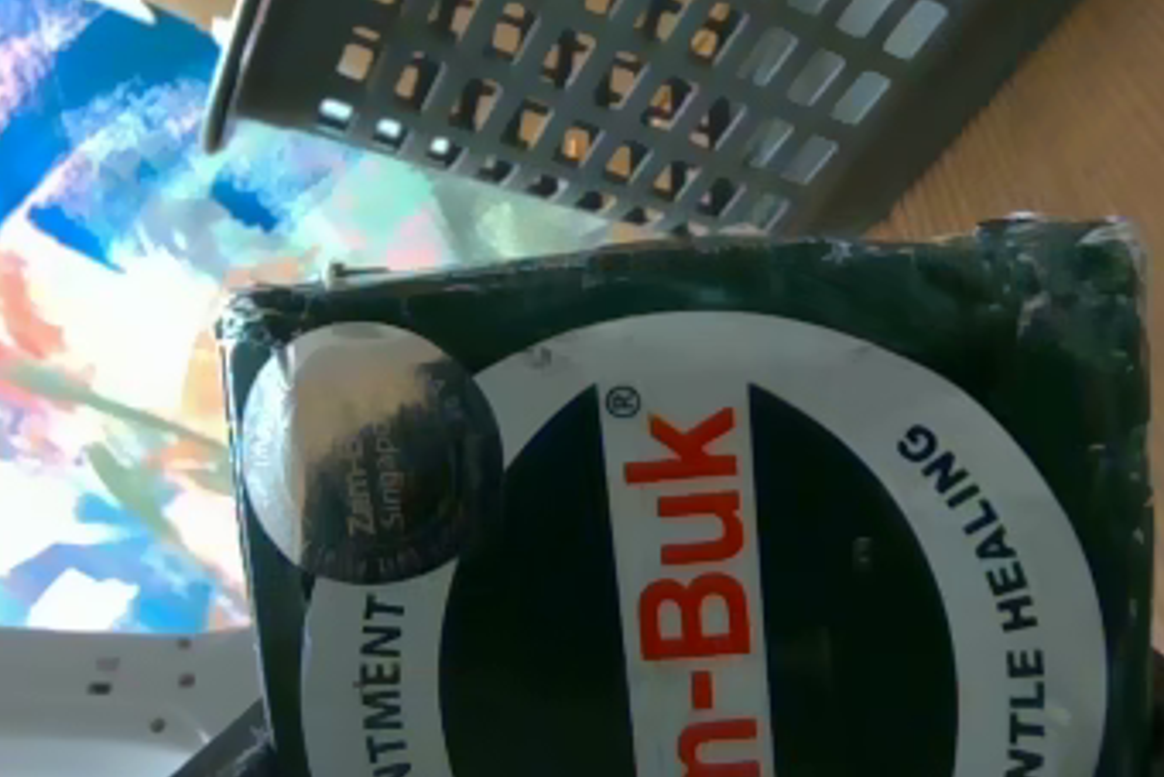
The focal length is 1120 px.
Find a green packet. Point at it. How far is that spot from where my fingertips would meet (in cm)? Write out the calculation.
Where the fingertips would meet: pixel (675, 742), depth ≈ 9.5 cm
Green packet: pixel (700, 498), depth ≈ 7.0 cm
Forward = object depth − fingertip depth = 7.0 − 9.5 = -2.5 cm
Right of the fingertips ≈ 0.2 cm
Down from the fingertips ≈ -2.5 cm
Total distance = √(forward² + right² + down²) = √((-2.5)² + 0.2² + (-2.5)²) = 3.5 cm
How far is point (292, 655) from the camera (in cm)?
7.1
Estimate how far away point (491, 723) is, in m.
0.071
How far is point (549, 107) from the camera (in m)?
0.442
